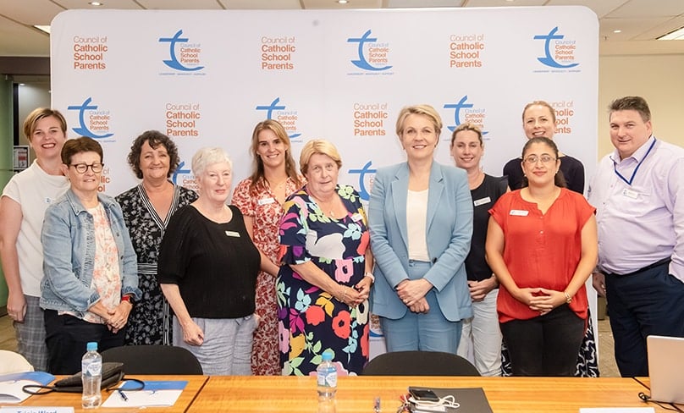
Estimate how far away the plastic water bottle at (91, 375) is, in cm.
197.5
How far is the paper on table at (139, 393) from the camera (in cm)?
200.6
